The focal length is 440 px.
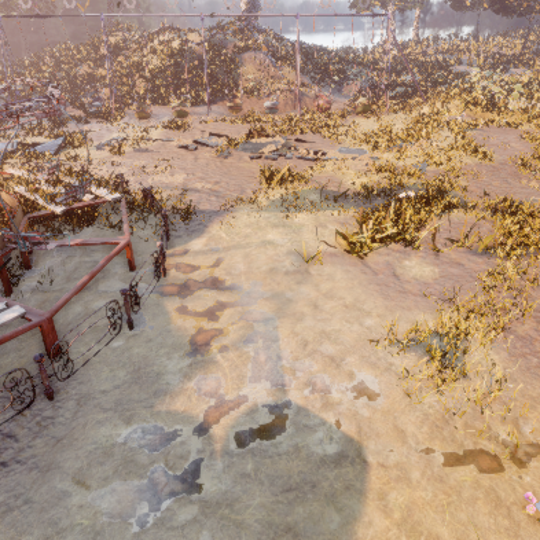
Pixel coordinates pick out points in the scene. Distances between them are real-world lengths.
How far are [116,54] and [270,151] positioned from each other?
26768mm

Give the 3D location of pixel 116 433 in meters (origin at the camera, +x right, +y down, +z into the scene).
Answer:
(-2.34, 2.44, 7.13)

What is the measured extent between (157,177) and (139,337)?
360 inches

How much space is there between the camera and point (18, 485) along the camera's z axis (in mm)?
6454

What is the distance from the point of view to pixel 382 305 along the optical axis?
959 cm

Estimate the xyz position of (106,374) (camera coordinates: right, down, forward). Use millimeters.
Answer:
(-2900, 1804, 8205)

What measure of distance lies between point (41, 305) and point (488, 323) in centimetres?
954

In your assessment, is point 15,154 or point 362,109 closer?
point 15,154

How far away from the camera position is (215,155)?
66.7 ft

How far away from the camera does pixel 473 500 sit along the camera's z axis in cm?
597

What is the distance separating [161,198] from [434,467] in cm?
1109

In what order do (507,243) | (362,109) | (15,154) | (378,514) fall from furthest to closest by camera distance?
(362,109), (15,154), (507,243), (378,514)

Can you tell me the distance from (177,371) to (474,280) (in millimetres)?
6935

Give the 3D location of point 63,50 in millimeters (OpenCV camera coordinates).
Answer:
(-21221, -22754, 43760)

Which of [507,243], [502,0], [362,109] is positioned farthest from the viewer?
[502,0]

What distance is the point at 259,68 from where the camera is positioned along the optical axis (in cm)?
3449

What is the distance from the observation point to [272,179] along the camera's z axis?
1669 centimetres

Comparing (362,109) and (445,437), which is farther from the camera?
(362,109)

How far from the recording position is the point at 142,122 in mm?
27854

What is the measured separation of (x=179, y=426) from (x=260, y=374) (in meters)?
1.62

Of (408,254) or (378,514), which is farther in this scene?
(408,254)

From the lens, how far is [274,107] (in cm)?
2996

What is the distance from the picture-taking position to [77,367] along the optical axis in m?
8.35
